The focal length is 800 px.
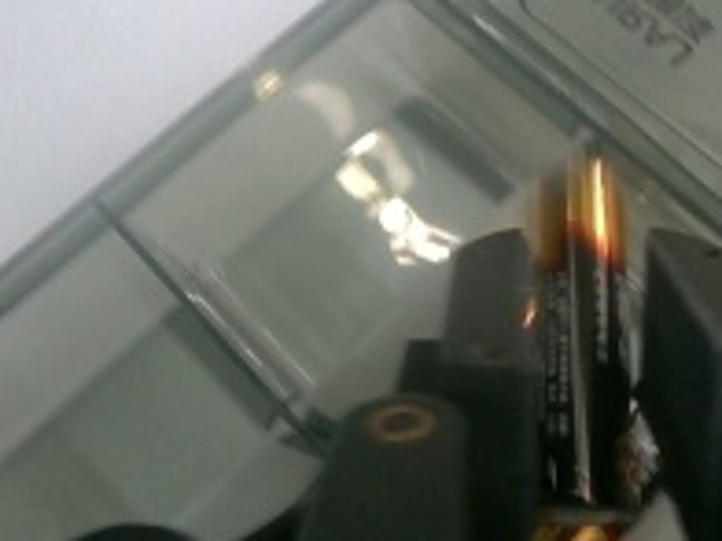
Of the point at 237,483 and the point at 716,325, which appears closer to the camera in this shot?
the point at 716,325

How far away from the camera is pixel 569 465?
88 mm

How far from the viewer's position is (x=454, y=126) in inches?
6.78

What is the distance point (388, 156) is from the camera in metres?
0.173

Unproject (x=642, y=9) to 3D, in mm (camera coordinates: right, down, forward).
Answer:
(62, -58, 169)

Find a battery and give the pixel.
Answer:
(580,329)

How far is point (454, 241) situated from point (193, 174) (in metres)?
0.059

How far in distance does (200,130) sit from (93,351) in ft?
0.168

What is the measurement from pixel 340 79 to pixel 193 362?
6.9cm

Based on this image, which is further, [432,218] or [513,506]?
[432,218]

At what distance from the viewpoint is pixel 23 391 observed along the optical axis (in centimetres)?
17.2

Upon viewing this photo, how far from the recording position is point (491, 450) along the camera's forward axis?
74mm

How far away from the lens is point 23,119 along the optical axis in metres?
0.193

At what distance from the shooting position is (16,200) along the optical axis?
0.187m

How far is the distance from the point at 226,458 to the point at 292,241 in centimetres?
4.5

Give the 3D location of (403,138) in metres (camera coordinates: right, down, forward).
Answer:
(0.010, -0.029, 0.174)

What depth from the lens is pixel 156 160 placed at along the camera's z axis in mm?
182

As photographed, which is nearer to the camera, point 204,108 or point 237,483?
point 237,483
